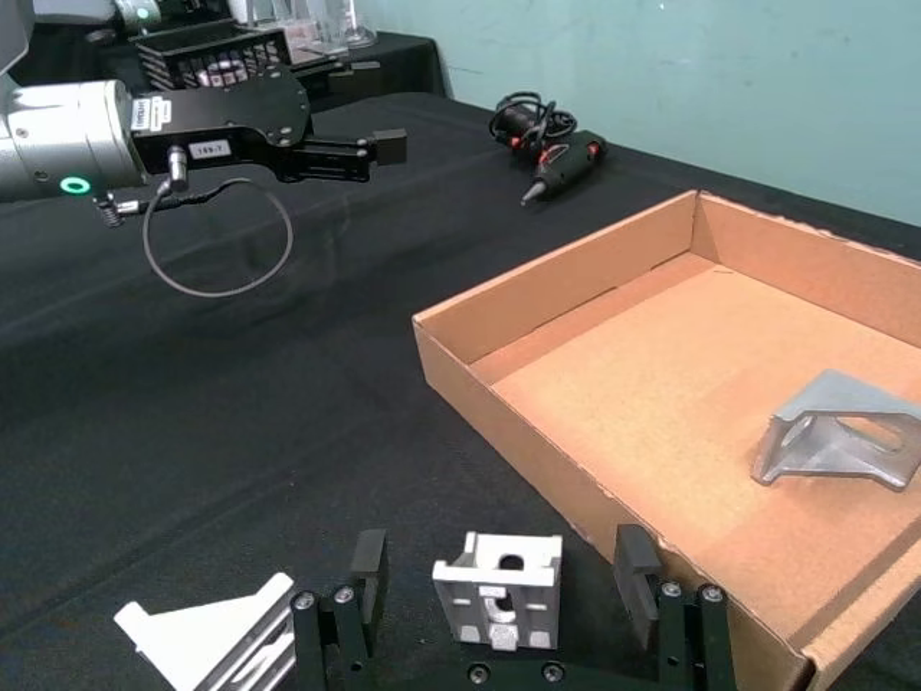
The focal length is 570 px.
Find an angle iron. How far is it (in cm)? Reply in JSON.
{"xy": [500, 582], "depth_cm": 15.8}
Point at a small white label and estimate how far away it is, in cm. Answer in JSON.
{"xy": [213, 150], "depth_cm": 32.0}
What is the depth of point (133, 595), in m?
0.217
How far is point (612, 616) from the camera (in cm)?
18.8
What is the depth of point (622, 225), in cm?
32.4
